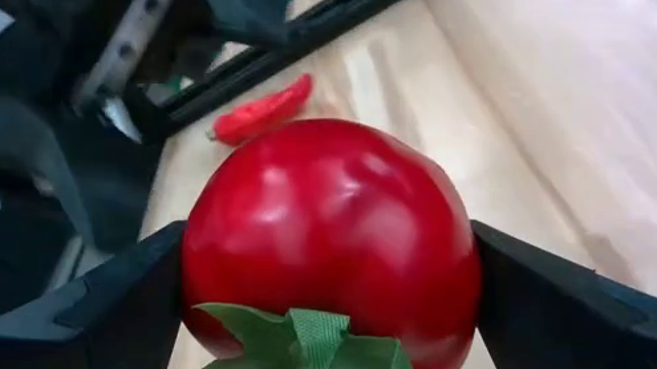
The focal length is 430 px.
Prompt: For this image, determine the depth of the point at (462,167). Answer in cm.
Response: The depth is 30.4 cm.

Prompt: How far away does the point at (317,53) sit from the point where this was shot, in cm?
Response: The camera is 51.1 cm from the point at (317,53).

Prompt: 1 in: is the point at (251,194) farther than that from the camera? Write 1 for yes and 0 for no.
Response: 1

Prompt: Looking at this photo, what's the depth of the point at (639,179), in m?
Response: Somewhere near 0.240 m.

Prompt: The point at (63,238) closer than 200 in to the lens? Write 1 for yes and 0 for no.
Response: 1

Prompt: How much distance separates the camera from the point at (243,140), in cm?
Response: The depth is 46.0 cm.

